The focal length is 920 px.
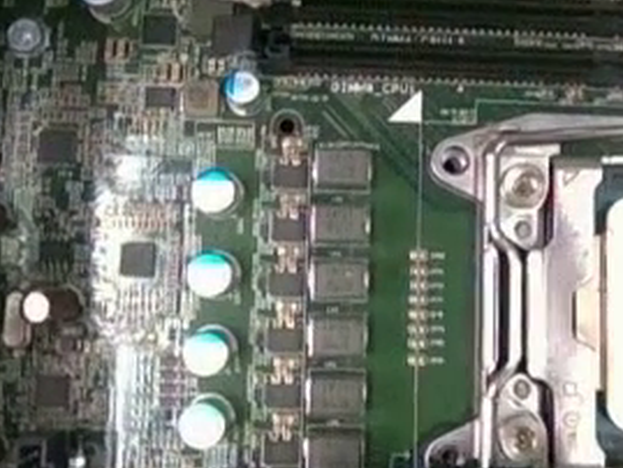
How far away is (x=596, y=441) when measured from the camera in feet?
0.552

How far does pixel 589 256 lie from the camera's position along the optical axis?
0.557 feet

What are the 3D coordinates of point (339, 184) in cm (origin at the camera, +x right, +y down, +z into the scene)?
(0.5, -0.9, 17.3)

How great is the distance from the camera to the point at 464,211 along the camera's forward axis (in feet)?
0.584

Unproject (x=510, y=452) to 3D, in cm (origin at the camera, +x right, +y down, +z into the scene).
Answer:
(3.7, 4.0, 17.0)

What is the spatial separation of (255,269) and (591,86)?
76mm

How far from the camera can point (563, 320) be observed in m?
0.170

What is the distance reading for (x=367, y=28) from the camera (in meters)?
0.180

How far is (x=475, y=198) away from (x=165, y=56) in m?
0.067

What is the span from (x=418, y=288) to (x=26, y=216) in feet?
0.248

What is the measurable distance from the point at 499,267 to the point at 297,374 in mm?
43

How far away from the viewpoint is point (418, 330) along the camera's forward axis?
0.177m

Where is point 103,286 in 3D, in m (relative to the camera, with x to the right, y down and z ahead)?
(-0.039, 0.009, 0.180)

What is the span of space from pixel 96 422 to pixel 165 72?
0.067m

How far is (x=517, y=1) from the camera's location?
6.92 inches

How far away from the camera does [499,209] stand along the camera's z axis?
173mm

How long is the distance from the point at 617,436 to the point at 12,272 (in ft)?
0.387

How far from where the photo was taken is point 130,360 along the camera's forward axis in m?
0.180
